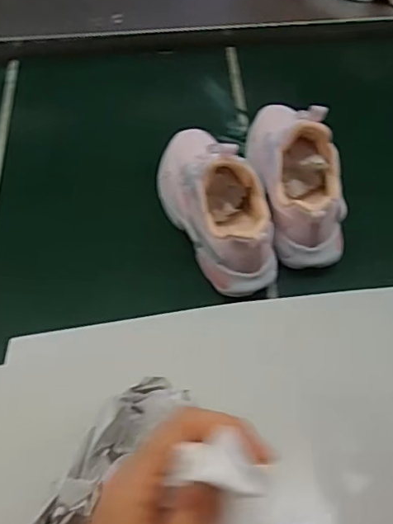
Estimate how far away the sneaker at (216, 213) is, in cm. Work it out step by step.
Edge pixels: (174, 135), (269, 286)
Real size across the line of sight: about 19.2 cm
Size in pixels = sqrt((269 - 174)^2 + (286 - 135)^2) = 178 px
Focal length: about 530 px
Distance = focal length * real size / size in pixels = 530 * 19.2 / 178 = 57.2 cm
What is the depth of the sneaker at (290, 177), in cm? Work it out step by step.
Edge pixels: (280, 104), (320, 267)
Real size across the line of sight: about 18.6 cm
Size in pixels = sqrt((320 - 280)^2 + (267 - 104)^2) = 168 px
Distance = focal length * real size / size in pixels = 530 * 18.6 / 168 = 58.7 cm
